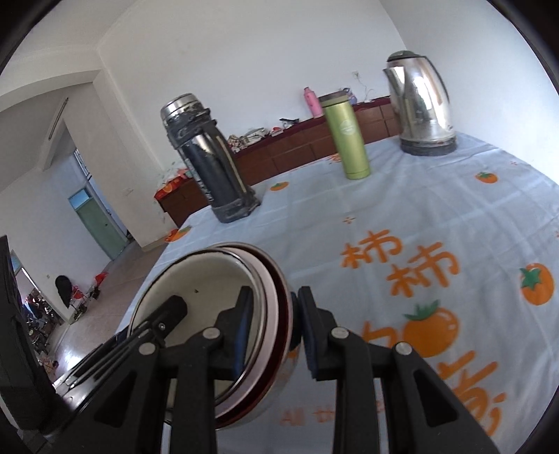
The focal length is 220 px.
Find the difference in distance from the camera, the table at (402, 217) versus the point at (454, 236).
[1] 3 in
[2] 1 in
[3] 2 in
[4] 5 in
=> [1]
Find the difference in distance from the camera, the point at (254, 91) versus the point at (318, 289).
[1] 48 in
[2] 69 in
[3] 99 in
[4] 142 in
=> [2]
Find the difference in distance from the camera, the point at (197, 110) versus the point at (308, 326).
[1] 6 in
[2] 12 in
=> [2]
